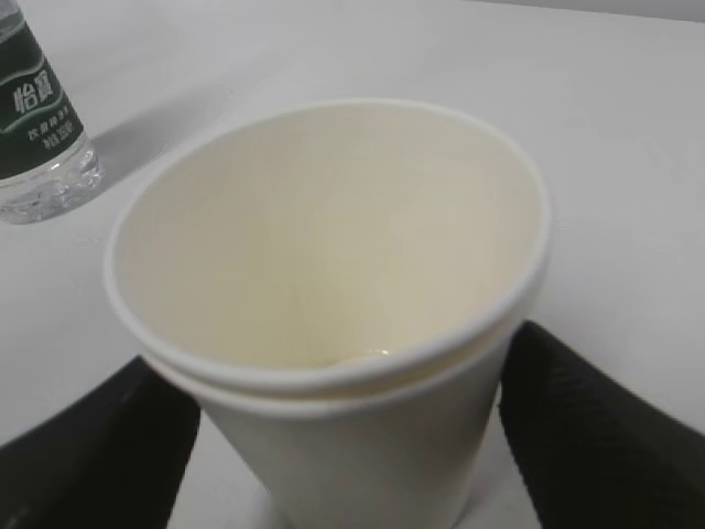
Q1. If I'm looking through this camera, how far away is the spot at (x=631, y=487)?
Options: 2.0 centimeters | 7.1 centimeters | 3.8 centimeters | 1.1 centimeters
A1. 7.1 centimeters

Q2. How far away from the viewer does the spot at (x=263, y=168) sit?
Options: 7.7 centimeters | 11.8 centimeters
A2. 11.8 centimeters

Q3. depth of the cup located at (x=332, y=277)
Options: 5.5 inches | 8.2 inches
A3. 5.5 inches

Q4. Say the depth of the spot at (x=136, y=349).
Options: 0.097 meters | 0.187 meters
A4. 0.187 meters

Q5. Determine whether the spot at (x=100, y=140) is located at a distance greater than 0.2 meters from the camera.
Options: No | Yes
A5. Yes

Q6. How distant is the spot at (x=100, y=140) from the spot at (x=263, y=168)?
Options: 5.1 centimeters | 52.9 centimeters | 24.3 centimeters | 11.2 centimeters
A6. 24.3 centimeters

